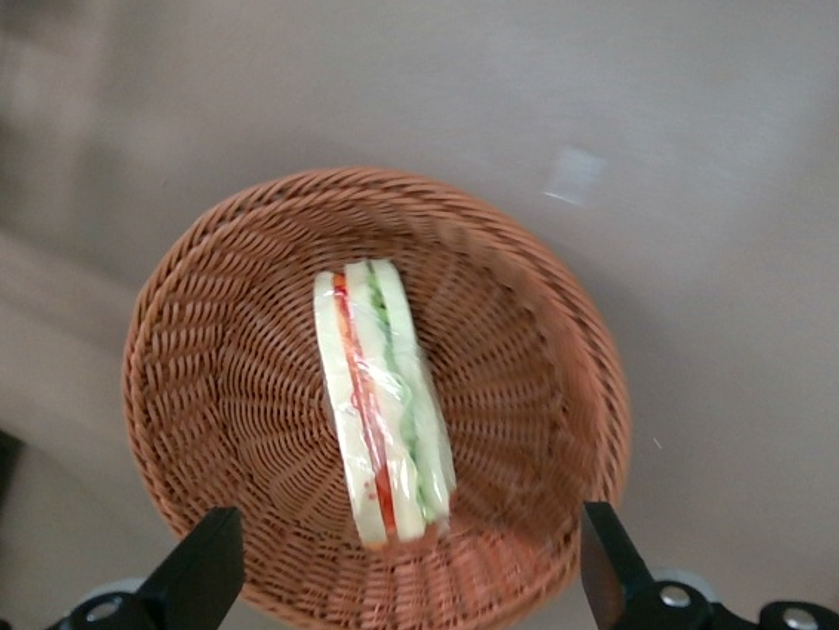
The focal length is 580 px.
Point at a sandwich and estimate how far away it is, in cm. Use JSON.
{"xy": [384, 408], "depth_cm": 28.0}
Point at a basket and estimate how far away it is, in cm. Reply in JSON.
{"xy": [230, 427], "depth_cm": 39.0}
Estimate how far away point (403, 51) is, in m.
0.331
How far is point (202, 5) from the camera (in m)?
0.338
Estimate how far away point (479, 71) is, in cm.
32.9
